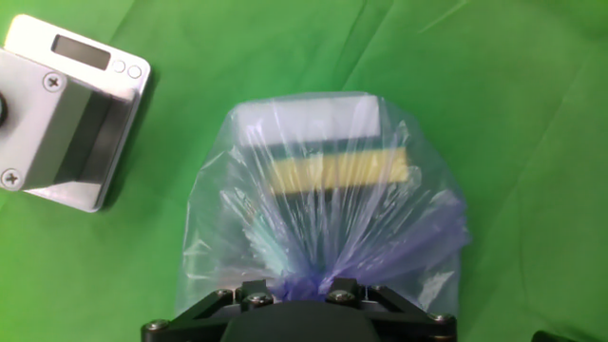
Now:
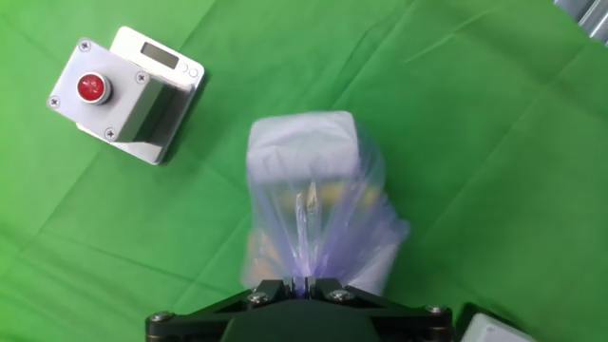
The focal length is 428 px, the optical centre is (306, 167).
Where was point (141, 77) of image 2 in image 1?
[52, 81]
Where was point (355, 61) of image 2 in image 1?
[359, 35]
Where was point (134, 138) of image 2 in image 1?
[55, 177]
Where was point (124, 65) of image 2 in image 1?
[23, 65]
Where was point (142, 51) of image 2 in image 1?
[54, 49]
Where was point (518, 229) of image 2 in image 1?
[584, 229]
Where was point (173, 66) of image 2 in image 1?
[103, 66]
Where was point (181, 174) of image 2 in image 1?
[135, 219]
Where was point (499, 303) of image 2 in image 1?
[572, 325]
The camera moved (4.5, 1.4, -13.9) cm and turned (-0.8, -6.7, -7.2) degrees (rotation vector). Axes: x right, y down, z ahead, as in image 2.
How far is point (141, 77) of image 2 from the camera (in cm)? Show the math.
Same point in image 1: (52, 81)
Lens distortion: small
Without the rotation = (52, 81) rotated by (0.8, 6.7, 7.2) degrees = (127, 53)
Disparity in y = 53 − 77 = -24 px
Pixels from centre = 53 − 167 = -114 px
Depth = (focal length × move down − pixels from centre × move ahead) / disparity = (428 × 1.4 − (-114) × (-13.9)) / (-24) = (599.2 − 1584.6) / (-24) = -985.4 / (-24) = 41.1 cm
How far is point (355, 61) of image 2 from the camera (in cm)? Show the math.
Same point in image 1: (359, 35)
Lens distortion: small
Without the rotation = (359, 35) rotated by (0.8, 6.7, 7.2) degrees = (428, 36)
Disparity in x = 428 − 355 = 73 px
Pixels from centre = 428 − 306 = 122 px
Depth = (focal length × move right − pixels from centre × move ahead) / disparity = (428 × 4.5 − 122 × (-13.9)) / 73 = (1926 − (-1695.8)) / 73 = 3621.8 / 73 = 49.6 cm
